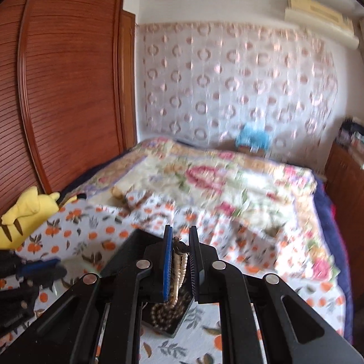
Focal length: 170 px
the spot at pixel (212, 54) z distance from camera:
1.5 meters
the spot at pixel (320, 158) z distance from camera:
1.5 meters
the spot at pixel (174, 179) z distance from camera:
1.0 meters
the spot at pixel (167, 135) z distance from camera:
2.2 meters
